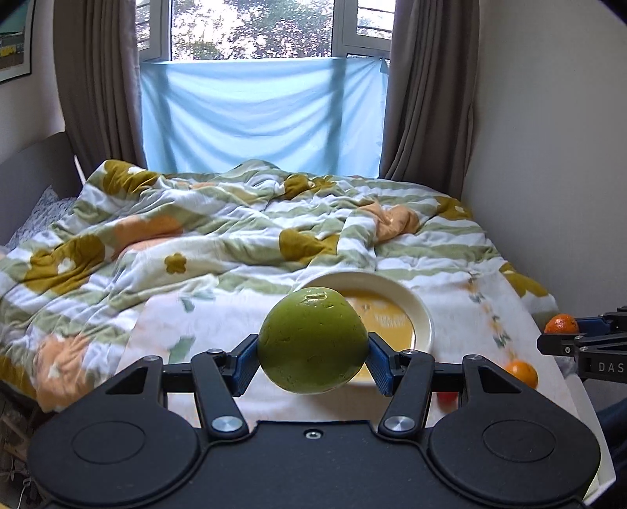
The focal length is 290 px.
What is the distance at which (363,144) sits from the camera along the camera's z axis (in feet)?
4.79

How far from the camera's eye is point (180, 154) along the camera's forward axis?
4.541 feet

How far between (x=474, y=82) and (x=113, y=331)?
1.69 metres

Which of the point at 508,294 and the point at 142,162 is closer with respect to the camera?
the point at 508,294

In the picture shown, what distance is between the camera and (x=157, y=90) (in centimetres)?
114.1

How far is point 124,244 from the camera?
78.5 cm

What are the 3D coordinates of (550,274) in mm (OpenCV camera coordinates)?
(819, 3, 764)

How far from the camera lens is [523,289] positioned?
592 mm

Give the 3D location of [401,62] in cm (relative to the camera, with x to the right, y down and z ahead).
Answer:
(39.8, -95.9, 102.4)

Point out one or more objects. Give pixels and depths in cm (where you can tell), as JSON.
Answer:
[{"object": "plate", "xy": [421, 313], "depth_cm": 38.4}, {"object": "table", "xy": [250, 313], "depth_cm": 41.0}, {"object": "green apple", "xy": [312, 338], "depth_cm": 11.4}, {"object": "loose orange", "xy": [521, 372]}]

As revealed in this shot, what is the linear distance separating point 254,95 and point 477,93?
1.10 m

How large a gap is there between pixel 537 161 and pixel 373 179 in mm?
760

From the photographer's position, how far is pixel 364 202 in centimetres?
103.7

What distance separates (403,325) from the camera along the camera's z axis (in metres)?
0.39

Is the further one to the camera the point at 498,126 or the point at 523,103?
the point at 498,126

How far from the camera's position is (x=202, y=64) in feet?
3.61

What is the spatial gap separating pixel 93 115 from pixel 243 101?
0.80 meters

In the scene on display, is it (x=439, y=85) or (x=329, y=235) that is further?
(x=439, y=85)
